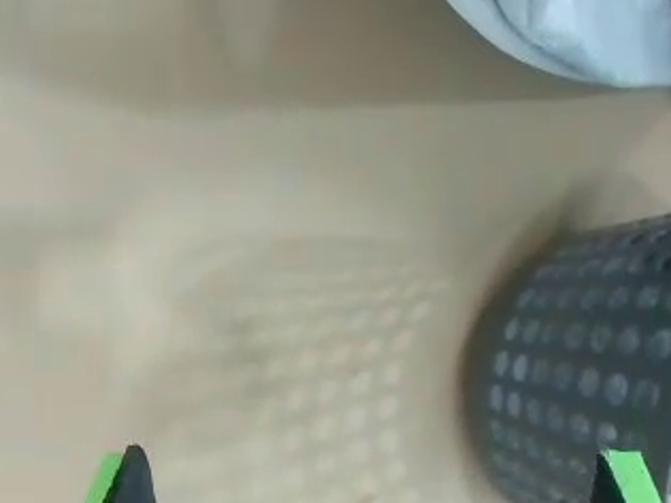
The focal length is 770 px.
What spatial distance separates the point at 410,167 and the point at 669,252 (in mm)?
164

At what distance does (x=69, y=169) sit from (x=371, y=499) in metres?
0.252

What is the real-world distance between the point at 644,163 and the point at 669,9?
0.126 meters

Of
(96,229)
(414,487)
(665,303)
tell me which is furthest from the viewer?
(414,487)

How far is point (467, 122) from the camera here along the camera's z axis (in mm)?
461

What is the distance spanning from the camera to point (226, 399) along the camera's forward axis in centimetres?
40.5

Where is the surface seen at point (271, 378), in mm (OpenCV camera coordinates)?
(-35, 69, 416)

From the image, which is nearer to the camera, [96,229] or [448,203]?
[96,229]

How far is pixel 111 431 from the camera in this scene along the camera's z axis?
1.252 ft

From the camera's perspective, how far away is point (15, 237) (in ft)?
1.187

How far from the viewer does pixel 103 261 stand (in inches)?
14.92

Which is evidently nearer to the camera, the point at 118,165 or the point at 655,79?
the point at 118,165

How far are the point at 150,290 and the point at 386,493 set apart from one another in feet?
0.604

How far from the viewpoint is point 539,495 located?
1.291 ft

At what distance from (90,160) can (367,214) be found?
15.6 cm

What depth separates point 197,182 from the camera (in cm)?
39.7

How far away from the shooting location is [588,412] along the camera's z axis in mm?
342

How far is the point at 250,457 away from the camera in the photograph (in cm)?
41.1

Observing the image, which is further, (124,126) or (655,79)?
(655,79)

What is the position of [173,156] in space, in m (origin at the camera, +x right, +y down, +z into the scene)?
(-0.084, -0.049, 0.393)

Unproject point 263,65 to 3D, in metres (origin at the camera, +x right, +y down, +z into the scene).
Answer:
(-0.040, -0.101, 0.411)

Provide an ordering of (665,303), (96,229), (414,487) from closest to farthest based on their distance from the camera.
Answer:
1. (665,303)
2. (96,229)
3. (414,487)

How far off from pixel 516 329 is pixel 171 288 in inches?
7.50
